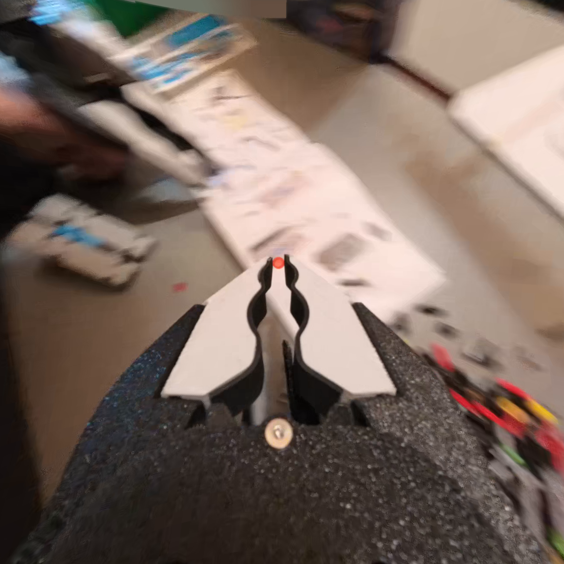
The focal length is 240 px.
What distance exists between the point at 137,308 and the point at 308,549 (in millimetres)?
234

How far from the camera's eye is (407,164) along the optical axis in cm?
23.3

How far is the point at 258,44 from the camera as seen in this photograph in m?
0.328

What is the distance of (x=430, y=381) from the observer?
66 millimetres

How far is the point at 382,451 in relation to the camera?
48 mm

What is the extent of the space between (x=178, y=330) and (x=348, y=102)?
1.021 feet

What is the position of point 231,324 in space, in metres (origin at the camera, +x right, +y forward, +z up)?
(-0.018, 0.085, -0.015)

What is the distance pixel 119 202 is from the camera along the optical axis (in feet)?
0.886

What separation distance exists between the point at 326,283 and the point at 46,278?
30.4cm

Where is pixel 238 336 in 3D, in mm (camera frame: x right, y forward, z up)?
(-15, 80, -18)

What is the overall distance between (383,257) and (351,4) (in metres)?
0.279

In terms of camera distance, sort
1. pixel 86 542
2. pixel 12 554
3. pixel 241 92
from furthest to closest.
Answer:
pixel 241 92 → pixel 12 554 → pixel 86 542

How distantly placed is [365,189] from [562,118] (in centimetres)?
18.9

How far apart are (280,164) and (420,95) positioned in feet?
0.570

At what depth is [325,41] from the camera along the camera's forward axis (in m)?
0.303

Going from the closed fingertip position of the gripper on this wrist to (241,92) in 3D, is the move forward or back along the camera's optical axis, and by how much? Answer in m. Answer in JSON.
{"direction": "forward", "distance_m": 0.144}

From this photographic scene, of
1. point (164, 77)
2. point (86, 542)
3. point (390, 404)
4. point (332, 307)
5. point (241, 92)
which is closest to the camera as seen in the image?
point (86, 542)

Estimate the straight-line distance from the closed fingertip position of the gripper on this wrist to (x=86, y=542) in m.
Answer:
0.131

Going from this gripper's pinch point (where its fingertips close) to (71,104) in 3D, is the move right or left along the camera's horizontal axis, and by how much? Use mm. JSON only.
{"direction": "left", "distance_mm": 156}

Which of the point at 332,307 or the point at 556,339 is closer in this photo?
the point at 332,307

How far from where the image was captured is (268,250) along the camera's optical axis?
0.213m

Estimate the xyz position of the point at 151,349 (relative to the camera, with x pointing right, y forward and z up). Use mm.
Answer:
(-42, 76, -22)

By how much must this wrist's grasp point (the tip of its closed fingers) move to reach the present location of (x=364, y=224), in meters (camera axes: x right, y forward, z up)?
(0.075, 0.059, 0.036)

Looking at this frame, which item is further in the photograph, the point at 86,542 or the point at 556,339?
the point at 556,339

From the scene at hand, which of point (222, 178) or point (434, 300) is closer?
point (434, 300)

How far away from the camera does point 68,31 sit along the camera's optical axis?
0.639 feet

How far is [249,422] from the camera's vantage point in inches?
6.71
